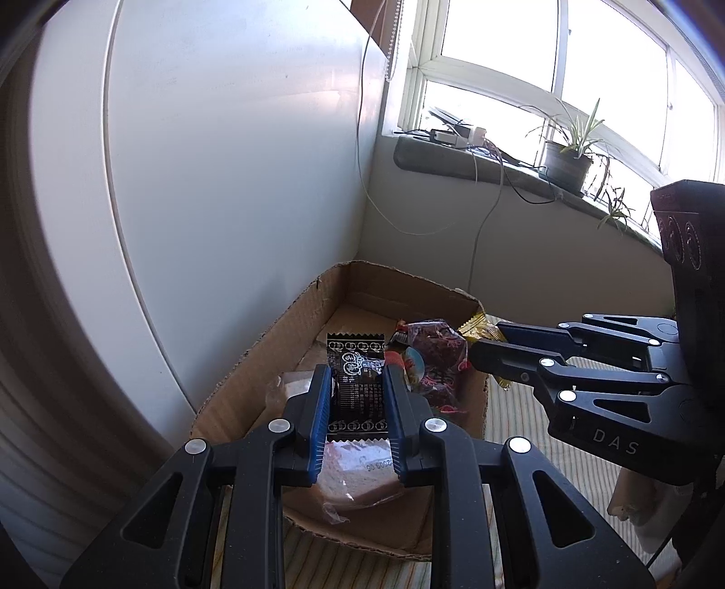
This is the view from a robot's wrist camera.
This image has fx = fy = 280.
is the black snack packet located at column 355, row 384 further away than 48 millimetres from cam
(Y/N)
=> Y
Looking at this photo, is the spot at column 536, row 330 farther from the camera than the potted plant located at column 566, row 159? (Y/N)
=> N
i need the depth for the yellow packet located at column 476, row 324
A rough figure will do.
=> 160 millimetres
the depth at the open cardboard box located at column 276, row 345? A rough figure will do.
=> 223 millimetres
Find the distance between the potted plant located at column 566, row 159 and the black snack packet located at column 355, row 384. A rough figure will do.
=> 761 millimetres
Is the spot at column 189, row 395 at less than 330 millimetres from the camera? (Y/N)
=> Y
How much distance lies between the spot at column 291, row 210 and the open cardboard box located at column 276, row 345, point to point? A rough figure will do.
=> 150 millimetres
